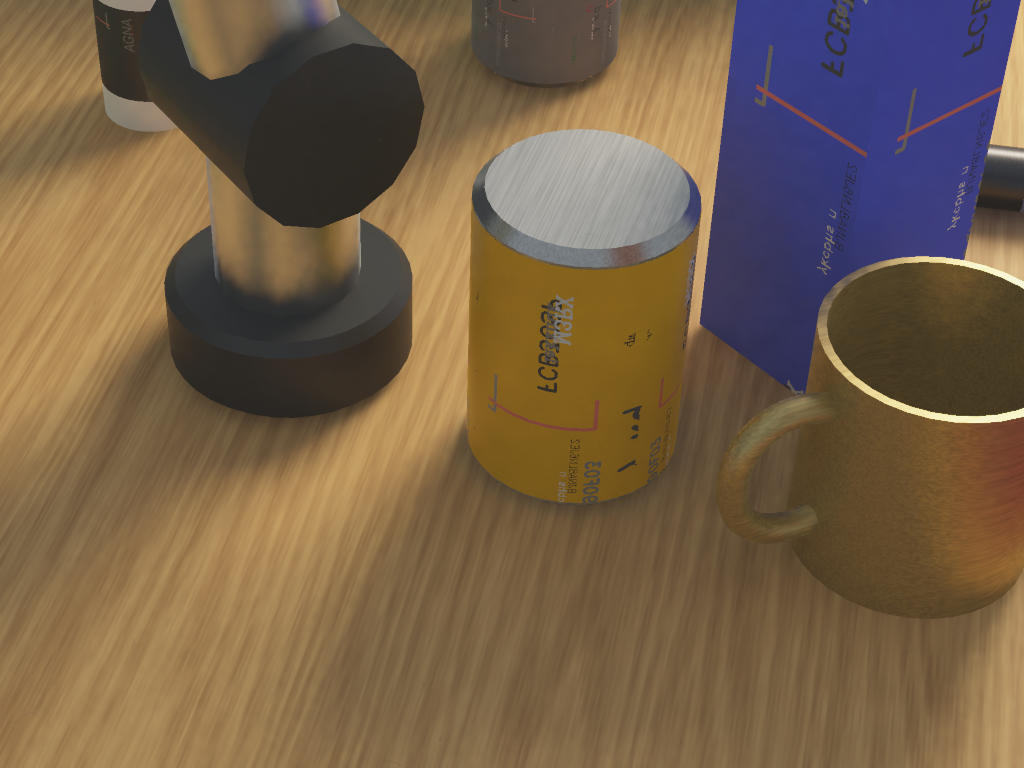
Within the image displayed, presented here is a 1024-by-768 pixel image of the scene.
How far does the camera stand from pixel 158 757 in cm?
62.4

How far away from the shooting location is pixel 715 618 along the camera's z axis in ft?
2.213

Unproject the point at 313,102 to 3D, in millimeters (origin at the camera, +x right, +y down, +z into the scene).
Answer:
(-63, -90, 661)

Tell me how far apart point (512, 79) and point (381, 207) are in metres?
0.105

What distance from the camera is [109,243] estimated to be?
2.677ft

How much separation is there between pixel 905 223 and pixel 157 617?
0.939ft

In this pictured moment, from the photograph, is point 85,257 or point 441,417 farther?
point 85,257

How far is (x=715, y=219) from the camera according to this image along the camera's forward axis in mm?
754

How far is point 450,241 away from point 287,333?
0.397ft

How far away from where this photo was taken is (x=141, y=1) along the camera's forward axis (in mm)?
834

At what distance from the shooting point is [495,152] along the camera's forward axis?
872 millimetres

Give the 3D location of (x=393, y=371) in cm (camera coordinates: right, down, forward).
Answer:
(-4.3, -0.5, 75.2)

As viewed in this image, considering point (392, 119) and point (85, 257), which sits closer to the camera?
point (392, 119)

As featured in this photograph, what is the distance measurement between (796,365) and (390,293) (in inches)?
5.86

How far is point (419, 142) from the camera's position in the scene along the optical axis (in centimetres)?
87.5

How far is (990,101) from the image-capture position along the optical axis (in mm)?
710

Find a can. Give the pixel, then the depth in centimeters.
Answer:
(579, 314), 65.2 centimeters

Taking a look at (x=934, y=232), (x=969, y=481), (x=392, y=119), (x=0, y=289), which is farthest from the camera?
(x=0, y=289)
